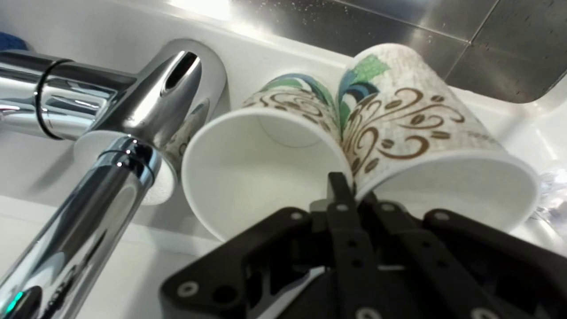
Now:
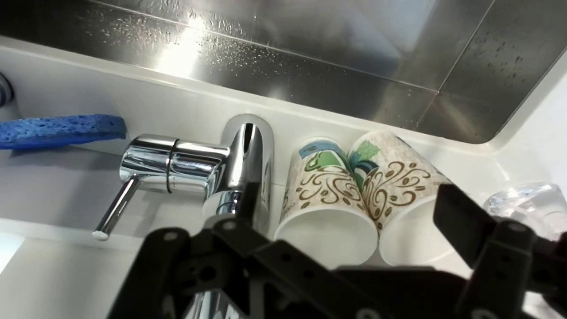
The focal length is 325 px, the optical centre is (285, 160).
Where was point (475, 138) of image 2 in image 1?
[517, 97]
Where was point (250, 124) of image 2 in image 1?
[189, 53]
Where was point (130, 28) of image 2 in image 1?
out of view
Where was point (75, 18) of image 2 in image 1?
out of view
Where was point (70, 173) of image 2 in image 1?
out of view
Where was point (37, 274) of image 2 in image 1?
out of view
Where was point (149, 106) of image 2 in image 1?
[52, 22]
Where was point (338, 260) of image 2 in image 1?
hidden
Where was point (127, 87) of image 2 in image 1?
out of view
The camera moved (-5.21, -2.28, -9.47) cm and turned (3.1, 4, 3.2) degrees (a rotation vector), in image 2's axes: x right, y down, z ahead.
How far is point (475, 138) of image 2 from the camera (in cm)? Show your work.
Same point in image 1: (517, 97)
Lens distortion: small
With the camera's turn undone = (517, 97) rotated by (-3.1, -4, -3.2) degrees = (479, 106)
Parallax in y = 106 - 138 = -32 px
Pixels from centre = 106 - 160 = -54 px
Depth = (focal length × move down - pixels from centre × move ahead) / parallax = (325 × (-2.28) - (-54) × (-9.47)) / (-32) = (-741 - 511.38) / (-32) = -1252.38 / (-32) = 39.1 cm
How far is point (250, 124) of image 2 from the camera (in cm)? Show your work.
Same point in image 1: (189, 53)
Lens distortion: small
With the camera's turn undone = (189, 53) rotated by (-3.1, -4, -3.2) degrees = (160, 76)
Parallax in x = 160 - 250 = -90 px
Pixels from centre = 160 - 285 = -125 px
Depth = (focal length × move right - pixels from centre × move ahead) / parallax = (325 × (-5.21) - (-125) × (-9.47)) / (-90) = (-1693.25 - 1183.75) / (-90) = -2877 / (-90) = 32.0 cm
